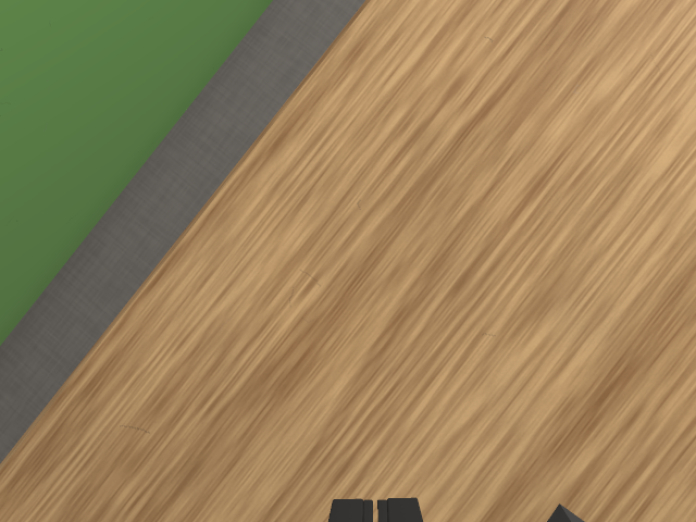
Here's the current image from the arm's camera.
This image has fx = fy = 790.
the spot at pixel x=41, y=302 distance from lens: 104 cm
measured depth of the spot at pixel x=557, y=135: 24 cm
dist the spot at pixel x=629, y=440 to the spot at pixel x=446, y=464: 5 cm
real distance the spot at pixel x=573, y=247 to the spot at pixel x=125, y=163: 84 cm
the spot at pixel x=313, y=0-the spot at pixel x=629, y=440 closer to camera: The spot at pixel x=629, y=440
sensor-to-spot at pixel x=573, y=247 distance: 23 cm
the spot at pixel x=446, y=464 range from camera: 23 cm
